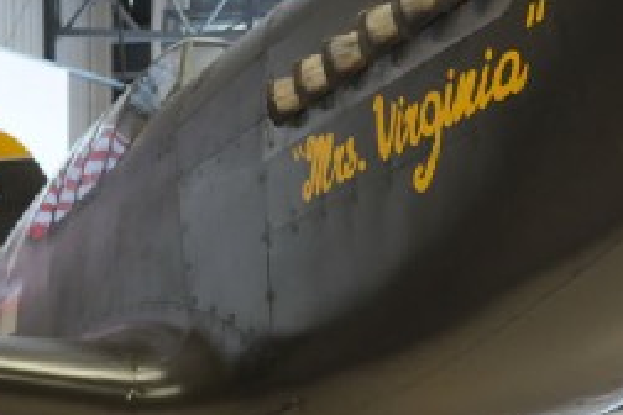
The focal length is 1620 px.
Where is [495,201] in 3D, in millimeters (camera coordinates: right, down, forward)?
(263, -9, 2368)

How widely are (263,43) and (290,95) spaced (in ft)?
0.87

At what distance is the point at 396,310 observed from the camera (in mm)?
2574

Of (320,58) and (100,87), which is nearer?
(320,58)

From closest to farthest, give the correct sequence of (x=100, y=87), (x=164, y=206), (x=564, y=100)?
(x=564, y=100) < (x=164, y=206) < (x=100, y=87)

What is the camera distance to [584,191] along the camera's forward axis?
7.39ft

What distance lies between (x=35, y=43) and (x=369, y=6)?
1805 centimetres

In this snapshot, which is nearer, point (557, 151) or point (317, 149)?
point (557, 151)

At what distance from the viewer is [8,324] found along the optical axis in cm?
443

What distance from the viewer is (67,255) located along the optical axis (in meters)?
3.98

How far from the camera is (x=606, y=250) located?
2.27 metres

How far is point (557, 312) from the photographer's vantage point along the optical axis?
7.83 ft

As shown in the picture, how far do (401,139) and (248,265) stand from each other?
1.77ft

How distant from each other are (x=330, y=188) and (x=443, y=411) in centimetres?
41

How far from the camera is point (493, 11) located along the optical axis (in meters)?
2.37

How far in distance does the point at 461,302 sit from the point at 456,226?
12 cm

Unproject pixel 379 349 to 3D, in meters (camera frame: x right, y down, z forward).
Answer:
(0.11, 0.23, 2.62)

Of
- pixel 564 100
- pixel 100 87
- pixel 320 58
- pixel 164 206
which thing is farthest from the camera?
pixel 100 87

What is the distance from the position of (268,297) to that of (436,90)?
60cm

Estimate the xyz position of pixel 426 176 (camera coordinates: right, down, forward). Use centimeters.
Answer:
(17, -5, 250)

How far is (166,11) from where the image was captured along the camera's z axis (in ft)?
74.3

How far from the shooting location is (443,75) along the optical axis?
8.09ft

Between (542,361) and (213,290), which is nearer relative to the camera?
(542,361)
